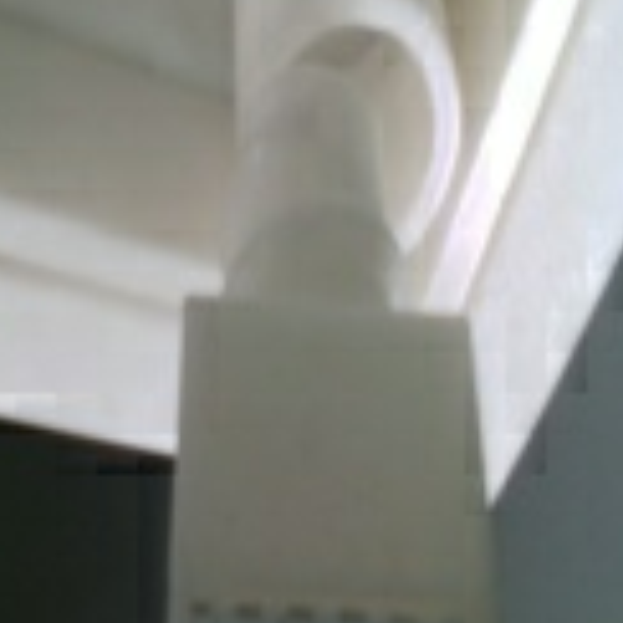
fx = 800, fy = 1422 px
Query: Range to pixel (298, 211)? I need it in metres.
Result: 0.086
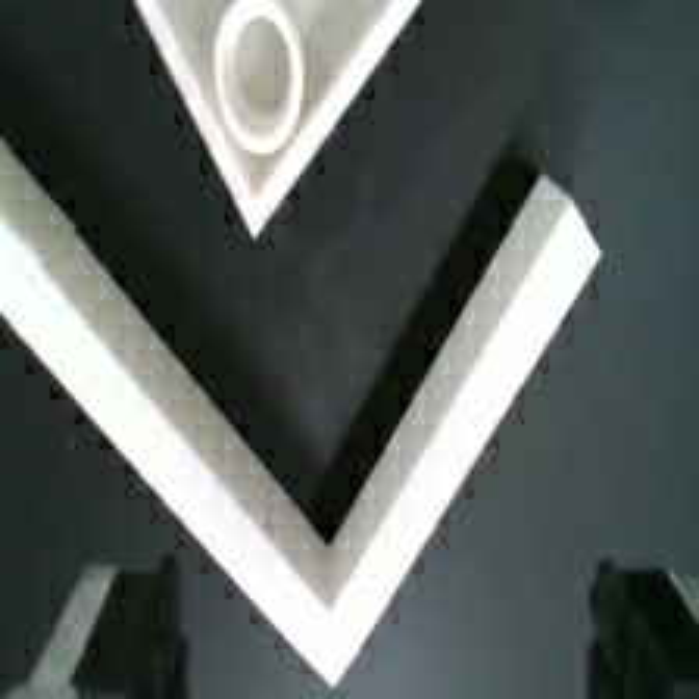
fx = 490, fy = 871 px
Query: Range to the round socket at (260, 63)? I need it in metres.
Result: 0.209
